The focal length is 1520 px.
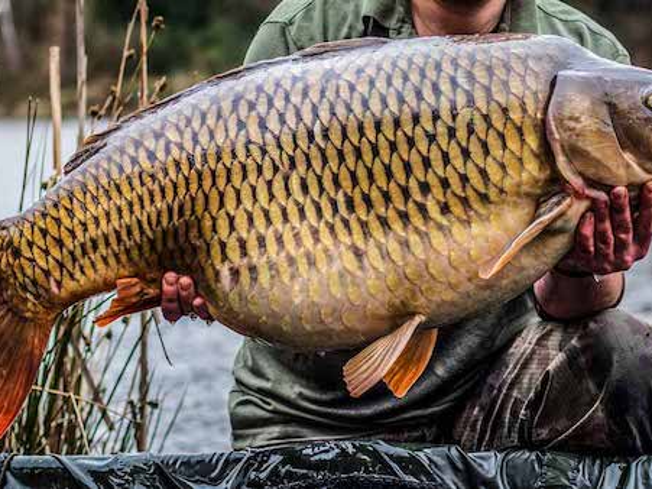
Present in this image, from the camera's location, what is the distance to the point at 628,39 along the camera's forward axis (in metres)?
30.9

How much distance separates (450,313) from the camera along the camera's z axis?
1945 millimetres

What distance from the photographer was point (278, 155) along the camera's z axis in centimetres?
193

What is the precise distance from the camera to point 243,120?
1950mm

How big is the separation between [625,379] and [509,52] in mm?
632

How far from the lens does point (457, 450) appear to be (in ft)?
7.01

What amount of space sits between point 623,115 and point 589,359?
571 mm

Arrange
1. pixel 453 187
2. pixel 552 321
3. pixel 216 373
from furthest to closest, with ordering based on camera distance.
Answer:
pixel 216 373, pixel 552 321, pixel 453 187

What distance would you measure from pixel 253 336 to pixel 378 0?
27.4 inches

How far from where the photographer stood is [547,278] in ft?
7.54

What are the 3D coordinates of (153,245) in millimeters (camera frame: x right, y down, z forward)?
(-223, 1, 1969)

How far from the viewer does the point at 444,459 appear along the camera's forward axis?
213cm

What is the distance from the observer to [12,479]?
6.89 feet

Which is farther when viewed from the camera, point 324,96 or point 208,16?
point 208,16

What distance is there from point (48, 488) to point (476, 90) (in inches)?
31.9

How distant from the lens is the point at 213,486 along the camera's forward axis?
213 cm

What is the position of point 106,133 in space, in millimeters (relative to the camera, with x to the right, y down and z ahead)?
(-291, -146, 2011)

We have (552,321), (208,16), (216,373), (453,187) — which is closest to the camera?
(453,187)

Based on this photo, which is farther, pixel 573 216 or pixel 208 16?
pixel 208 16

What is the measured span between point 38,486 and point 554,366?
81cm

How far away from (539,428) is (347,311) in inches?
23.2

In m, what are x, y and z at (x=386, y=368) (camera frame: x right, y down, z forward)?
(0.08, 0.16, 1.93)

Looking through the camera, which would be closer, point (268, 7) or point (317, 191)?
point (317, 191)
